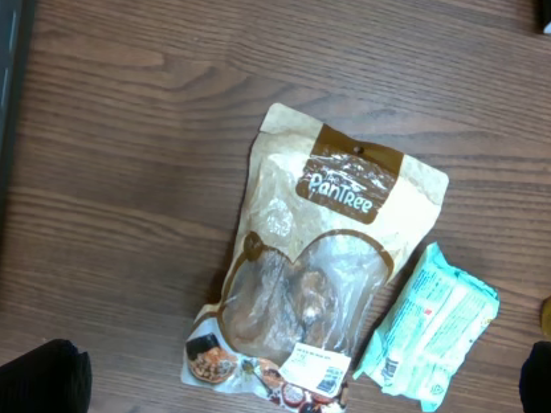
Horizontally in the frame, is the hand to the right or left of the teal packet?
left
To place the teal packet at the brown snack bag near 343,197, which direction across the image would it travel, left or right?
left
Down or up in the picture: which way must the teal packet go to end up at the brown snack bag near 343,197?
up
